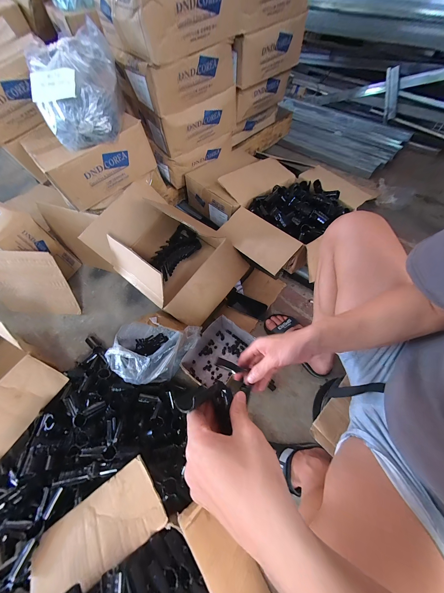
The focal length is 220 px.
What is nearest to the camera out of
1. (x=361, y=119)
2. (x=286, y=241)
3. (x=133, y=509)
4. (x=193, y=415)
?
(x=193, y=415)

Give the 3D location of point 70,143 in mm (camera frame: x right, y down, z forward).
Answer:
(-437, -440, 621)

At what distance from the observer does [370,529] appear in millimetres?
281

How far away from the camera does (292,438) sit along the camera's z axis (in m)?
0.61

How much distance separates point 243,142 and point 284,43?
34.7cm

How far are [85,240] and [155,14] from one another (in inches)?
24.58

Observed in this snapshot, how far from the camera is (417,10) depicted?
4.775ft

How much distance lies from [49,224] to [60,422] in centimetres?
73.4

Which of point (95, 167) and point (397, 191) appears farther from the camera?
point (397, 191)

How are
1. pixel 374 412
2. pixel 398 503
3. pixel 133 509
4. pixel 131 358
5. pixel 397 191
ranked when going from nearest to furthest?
pixel 398 503 < pixel 374 412 < pixel 133 509 < pixel 131 358 < pixel 397 191

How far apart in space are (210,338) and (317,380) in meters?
0.37

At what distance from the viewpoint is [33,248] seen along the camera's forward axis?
0.75m

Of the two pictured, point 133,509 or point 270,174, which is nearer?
point 133,509

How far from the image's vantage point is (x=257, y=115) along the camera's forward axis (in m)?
1.00

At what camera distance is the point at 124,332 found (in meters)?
0.70

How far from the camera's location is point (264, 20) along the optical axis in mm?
782

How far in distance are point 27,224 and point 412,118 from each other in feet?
7.46

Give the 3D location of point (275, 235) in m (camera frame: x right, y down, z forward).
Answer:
(0.173, -0.198, 0.696)

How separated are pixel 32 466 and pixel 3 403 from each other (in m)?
0.21

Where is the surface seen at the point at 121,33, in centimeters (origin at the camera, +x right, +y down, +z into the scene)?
(-29.0, -75.5, 61.9)

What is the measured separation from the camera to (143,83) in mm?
655

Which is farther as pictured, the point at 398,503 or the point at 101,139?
the point at 101,139

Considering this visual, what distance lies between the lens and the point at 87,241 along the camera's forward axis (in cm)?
73.1
